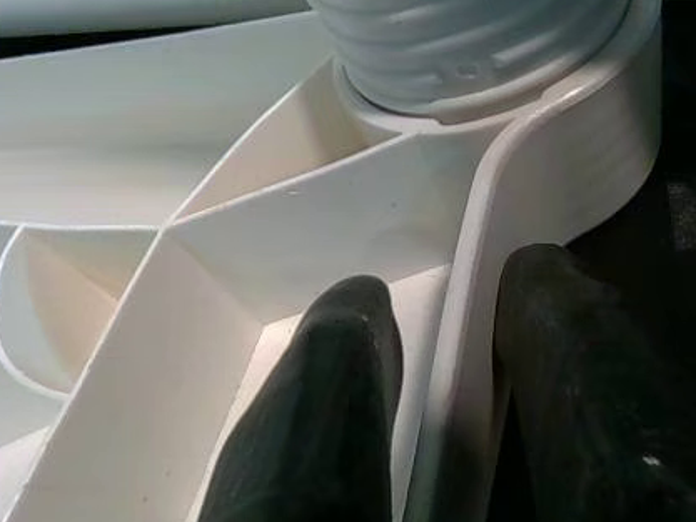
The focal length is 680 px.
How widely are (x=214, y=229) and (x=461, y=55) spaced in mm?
64

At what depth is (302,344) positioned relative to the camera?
0.076 meters

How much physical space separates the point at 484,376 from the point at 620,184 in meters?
0.061

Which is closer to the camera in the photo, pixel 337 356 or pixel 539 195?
pixel 337 356

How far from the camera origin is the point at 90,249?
0.163m

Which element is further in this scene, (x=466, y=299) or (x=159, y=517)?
(x=159, y=517)

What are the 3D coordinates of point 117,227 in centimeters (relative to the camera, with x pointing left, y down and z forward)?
(5.1, -0.8, 15.4)

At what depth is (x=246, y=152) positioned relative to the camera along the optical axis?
154mm

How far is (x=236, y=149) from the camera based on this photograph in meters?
0.152

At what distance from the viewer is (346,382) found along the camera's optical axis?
72mm

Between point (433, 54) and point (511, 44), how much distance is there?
13 millimetres

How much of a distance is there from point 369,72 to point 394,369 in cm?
5.6

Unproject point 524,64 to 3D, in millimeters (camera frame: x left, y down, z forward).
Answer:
(-29, -32, 107)

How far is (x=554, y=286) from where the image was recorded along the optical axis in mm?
81

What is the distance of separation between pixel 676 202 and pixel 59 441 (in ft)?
0.408

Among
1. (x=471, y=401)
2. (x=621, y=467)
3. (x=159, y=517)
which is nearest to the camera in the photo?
(x=621, y=467)

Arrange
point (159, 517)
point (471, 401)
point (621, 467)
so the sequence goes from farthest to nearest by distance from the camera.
point (159, 517) > point (471, 401) > point (621, 467)

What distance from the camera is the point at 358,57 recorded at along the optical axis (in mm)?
118

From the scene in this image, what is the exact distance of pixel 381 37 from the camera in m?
0.108

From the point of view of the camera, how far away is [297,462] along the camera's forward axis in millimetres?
62

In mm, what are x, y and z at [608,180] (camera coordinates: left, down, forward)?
(-50, -15, 128)

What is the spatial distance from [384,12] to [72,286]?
10.5 cm

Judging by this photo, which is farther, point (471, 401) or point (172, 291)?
point (172, 291)
